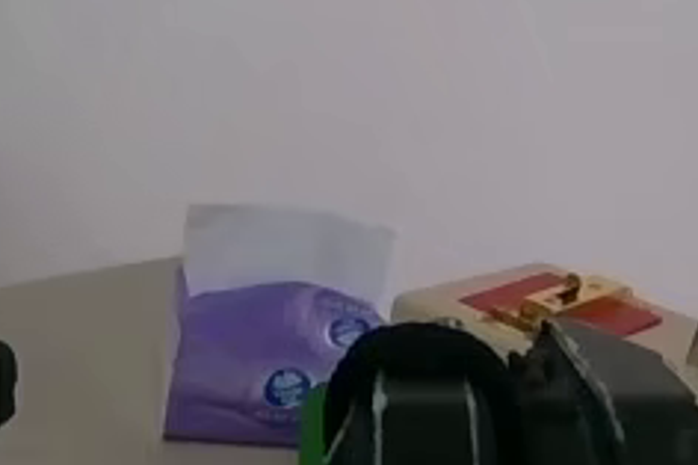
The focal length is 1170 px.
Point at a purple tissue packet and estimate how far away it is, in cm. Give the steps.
Position in the image: (255, 345)
Opposite edges: (265, 444), (281, 282)
Size in the image = √((281 - 265)² + (444 - 282)²) = 163 px
True size ≈ 7.9 cm
Depth = focal length · true size / size in the image = 1170 · 7.9 / 163 = 56.7 cm
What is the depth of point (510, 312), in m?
0.45
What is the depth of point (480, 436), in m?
0.07
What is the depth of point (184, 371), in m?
0.54
